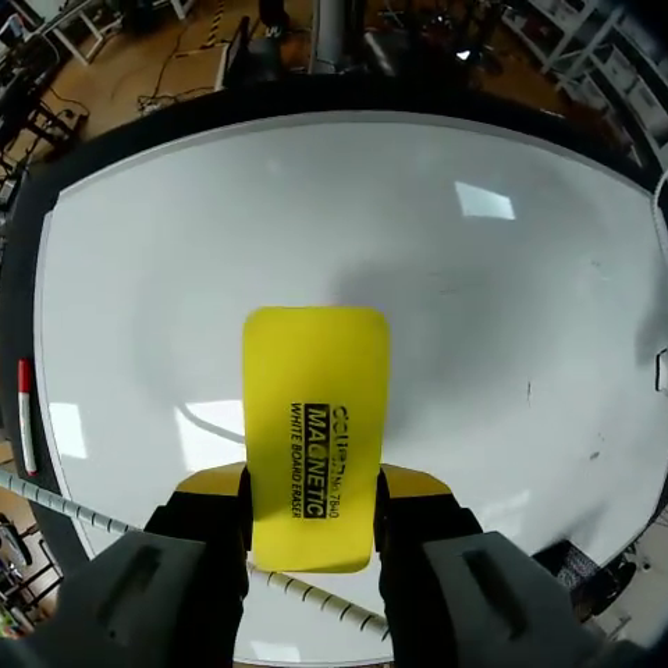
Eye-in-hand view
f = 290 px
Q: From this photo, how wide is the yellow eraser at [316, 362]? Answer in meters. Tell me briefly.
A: Around 0.048 meters, I'd say.
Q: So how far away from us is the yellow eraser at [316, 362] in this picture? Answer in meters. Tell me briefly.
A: About 0.099 meters from the camera.
